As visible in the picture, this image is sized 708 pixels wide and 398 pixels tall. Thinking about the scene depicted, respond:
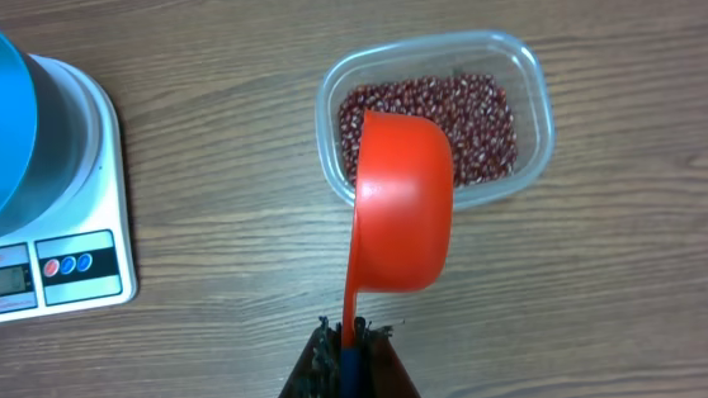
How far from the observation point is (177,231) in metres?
0.358

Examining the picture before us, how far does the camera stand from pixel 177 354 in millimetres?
347

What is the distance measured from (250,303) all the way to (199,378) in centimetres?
7.5

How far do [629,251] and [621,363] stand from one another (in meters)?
0.090

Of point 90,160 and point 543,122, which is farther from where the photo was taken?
point 90,160

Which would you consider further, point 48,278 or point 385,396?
point 48,278

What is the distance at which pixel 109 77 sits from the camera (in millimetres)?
378

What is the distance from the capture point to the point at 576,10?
1.172ft

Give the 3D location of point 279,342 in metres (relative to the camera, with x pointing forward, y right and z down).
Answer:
(0.342, -0.061, 0.120)

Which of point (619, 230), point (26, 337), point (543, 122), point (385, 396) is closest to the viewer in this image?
point (385, 396)

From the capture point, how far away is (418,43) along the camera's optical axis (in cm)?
28.7

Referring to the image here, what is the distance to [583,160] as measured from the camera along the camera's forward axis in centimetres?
34.2

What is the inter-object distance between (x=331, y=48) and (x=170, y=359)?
30.2 centimetres

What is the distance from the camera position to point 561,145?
1.133ft

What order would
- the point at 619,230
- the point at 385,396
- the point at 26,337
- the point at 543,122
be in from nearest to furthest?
the point at 385,396 < the point at 543,122 < the point at 619,230 < the point at 26,337

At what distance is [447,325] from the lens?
0.335 metres

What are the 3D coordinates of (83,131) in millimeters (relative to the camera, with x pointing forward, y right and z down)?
(326, -214, -54)

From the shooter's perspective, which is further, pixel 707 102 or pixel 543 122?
pixel 707 102

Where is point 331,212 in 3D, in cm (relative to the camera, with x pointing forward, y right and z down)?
(35.1, -1.9, 1.1)

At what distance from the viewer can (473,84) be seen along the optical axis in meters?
0.321

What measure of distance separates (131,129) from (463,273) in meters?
0.317

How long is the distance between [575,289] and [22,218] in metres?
0.421
